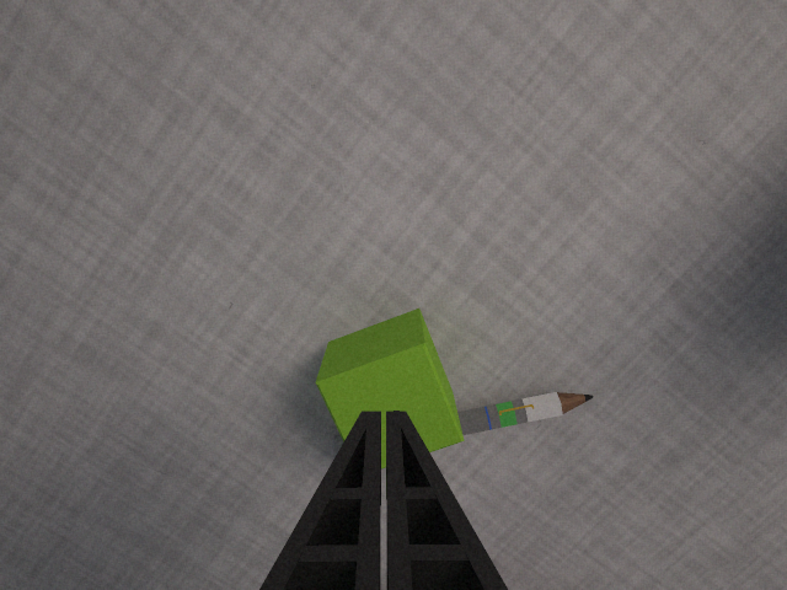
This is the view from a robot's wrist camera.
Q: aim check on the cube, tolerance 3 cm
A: Yes
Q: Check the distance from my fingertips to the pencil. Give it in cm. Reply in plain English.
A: Roughly 10.8 cm.
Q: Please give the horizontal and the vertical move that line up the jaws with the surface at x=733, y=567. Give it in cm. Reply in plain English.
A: Translate 15.5 cm to the right and 12.3 cm down.
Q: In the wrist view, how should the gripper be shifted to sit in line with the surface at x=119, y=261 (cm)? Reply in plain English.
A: Approximately 9.7 cm to the left and 1.6 cm up.
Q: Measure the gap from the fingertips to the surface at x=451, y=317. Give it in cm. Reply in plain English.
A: 10.1 cm, roughly.
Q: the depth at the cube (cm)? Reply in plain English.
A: Roughly 16.8 cm from the viewpoint.
